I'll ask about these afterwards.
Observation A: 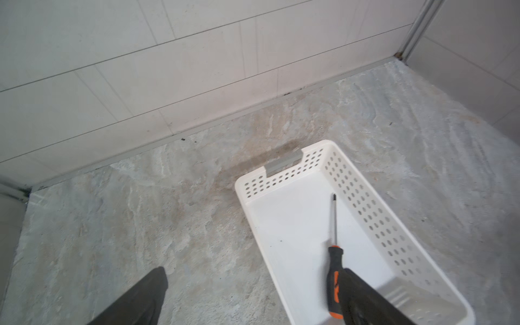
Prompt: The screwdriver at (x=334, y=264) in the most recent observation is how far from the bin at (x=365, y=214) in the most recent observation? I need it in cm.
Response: 10.2 centimetres.

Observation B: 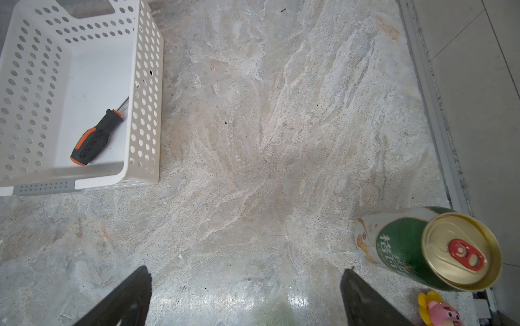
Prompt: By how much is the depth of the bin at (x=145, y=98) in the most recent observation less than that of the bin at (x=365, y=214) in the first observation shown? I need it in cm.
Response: 5.8 centimetres.

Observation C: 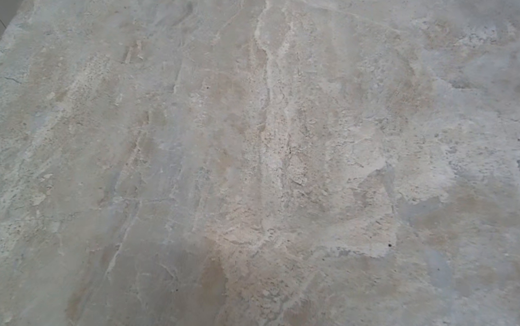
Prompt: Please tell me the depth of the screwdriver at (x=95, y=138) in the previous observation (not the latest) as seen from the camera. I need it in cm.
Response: 30.0 centimetres.

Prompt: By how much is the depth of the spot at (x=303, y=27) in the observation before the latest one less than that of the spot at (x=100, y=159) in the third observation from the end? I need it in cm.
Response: 15.1 centimetres.

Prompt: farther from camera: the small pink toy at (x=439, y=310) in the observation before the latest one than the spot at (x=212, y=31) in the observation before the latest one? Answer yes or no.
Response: No.

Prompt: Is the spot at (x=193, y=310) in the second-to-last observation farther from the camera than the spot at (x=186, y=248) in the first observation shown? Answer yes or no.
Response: No.

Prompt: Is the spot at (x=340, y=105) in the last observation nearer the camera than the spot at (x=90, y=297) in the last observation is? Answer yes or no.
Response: No.

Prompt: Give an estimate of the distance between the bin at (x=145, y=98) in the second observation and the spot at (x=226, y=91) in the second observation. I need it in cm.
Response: 12.7 centimetres.

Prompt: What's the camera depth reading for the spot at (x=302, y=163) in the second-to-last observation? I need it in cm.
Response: 28.1 centimetres.

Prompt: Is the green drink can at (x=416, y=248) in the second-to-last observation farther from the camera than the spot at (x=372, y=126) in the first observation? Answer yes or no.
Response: No.

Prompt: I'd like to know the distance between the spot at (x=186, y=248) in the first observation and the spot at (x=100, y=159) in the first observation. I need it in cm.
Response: 34.6 centimetres.

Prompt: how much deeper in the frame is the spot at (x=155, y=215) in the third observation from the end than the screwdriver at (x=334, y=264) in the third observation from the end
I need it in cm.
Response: 7.9 centimetres.

